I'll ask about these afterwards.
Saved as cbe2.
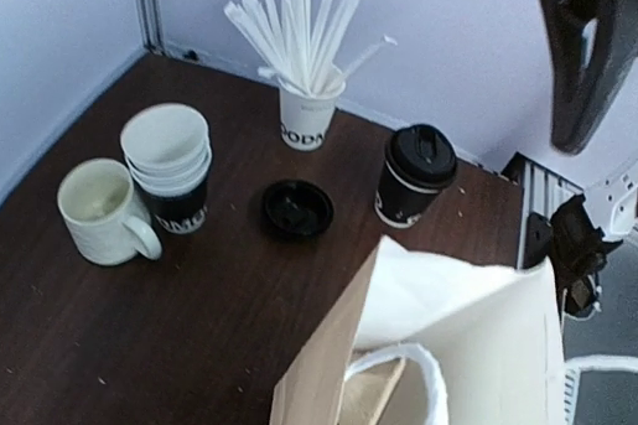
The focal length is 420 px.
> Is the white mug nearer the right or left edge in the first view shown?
left
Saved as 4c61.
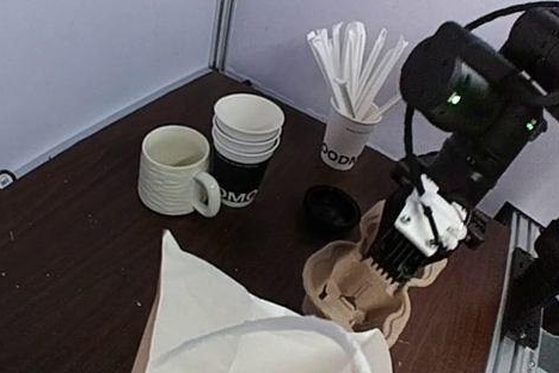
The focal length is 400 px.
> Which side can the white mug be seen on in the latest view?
left
